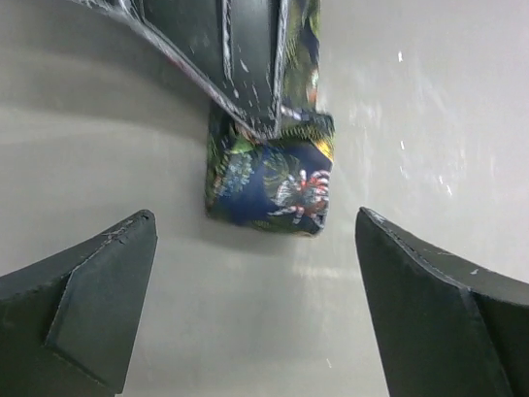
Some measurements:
Query: If the hand keeps moving straight where it points, how far until the fingertips are level with the dark paisley fabric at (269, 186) in centimeters? Reply in plain English.
Result: Something like 2.4 centimeters.
Query: What lateral correction lines the TCP up with the dark paisley fabric in centimeters? Reply in plain English.
Result: 0.7 centimeters to the right, roughly.
